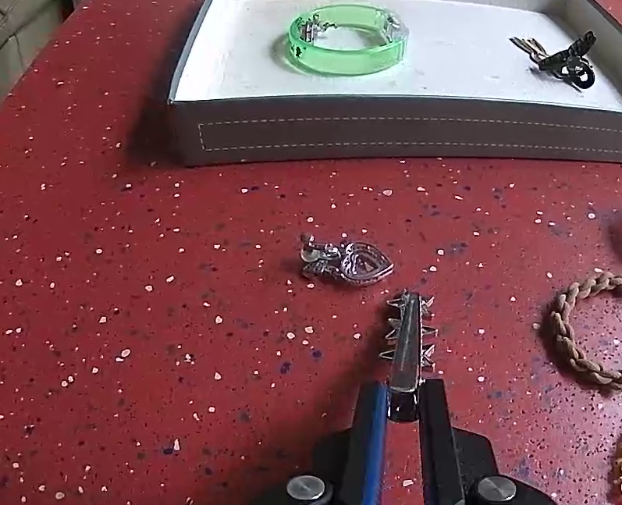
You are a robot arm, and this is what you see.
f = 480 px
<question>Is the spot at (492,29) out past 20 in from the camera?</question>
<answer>no</answer>
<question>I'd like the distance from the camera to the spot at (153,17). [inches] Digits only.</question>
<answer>13.7</answer>
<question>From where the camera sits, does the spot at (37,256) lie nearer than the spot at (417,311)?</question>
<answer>no</answer>
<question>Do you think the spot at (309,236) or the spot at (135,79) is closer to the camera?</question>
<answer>spot at (309,236)</answer>
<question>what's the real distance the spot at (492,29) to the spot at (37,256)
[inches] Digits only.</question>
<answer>13.1</answer>
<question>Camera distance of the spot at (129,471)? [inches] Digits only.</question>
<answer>5.5</answer>
